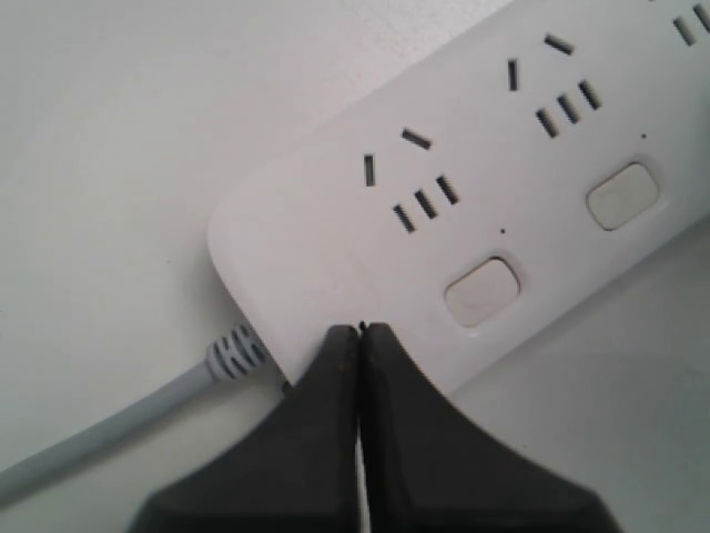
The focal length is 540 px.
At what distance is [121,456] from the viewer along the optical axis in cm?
14.7

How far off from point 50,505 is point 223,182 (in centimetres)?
9.6

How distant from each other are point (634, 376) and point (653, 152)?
6.6cm

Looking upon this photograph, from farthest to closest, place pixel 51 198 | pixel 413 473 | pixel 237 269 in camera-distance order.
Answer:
1. pixel 51 198
2. pixel 237 269
3. pixel 413 473

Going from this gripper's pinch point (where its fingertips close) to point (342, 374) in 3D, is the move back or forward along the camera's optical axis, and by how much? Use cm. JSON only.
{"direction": "back", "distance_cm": 2.7}

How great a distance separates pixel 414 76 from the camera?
0.419 feet

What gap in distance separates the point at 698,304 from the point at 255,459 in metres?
0.145

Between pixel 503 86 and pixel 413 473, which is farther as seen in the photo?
pixel 503 86

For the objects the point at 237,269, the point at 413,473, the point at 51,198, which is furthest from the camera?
the point at 51,198

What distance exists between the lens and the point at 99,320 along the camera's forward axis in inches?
5.79

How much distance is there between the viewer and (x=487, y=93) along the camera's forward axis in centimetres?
12.8

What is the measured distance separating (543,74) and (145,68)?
10.3 cm

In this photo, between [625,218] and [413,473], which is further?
[625,218]

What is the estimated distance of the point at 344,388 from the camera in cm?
8.9

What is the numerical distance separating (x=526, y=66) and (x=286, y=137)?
64 millimetres

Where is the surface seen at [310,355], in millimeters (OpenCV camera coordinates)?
(-10, 26, 124)

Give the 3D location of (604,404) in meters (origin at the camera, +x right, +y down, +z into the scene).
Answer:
(0.071, 0.046, 0.156)

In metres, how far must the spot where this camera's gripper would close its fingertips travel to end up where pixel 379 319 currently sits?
0.016

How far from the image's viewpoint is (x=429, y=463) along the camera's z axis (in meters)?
0.065

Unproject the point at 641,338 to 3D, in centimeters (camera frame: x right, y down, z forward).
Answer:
(8.2, 2.7, 15.8)

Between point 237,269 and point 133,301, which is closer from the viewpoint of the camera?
point 237,269

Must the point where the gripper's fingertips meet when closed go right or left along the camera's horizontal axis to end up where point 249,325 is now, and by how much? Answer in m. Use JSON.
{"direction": "left", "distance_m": 0.027}

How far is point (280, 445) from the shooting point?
7.0 cm

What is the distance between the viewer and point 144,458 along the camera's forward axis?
5.79 inches

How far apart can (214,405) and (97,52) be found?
0.100m

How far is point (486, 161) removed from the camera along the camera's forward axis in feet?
0.419

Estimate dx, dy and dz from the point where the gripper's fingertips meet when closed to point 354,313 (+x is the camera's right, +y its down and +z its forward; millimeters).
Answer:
(-1, -15, 5)
